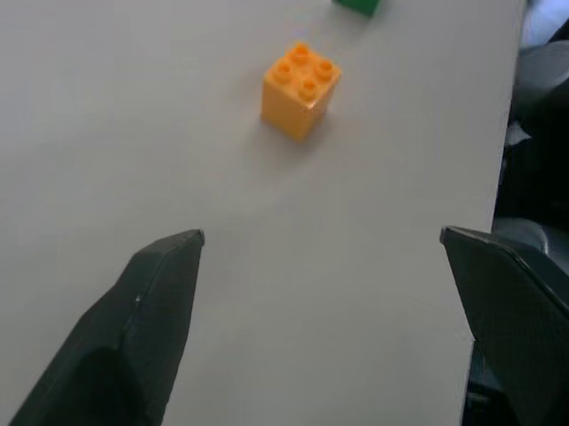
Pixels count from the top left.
> Checking: how far is pixel column 523, row 308 from my camera right now? Measure in centimetres.
6.7 cm or so.
> Does pixel column 332, row 12 fall at a range of less than 50 cm from the camera? Yes or no?
yes
> Is pixel column 458, row 237 at a shallower depth than pixel column 516, row 280? Yes or no?
no
> What is the distance between pixel column 523, row 308 and pixel column 458, row 237, measured point to point? Measure in centimetres.
That's roughly 2.9 cm.
> How far does the camera sit from pixel column 498, row 347? Measure in centimetres.
7.5 cm, roughly.
> how far away is pixel column 540, row 285 from the camera in this shot
Measure in centimetres.
Close to 6.4 cm.
> How far from the camera would you say pixel column 503, row 327 is? Measure in centimetres.
7.3 cm.
> In three-dimensional space, how far apart are pixel column 332, row 12 and pixel column 498, row 347? Measure in centimetres.
About 23.3 cm, straight-line.
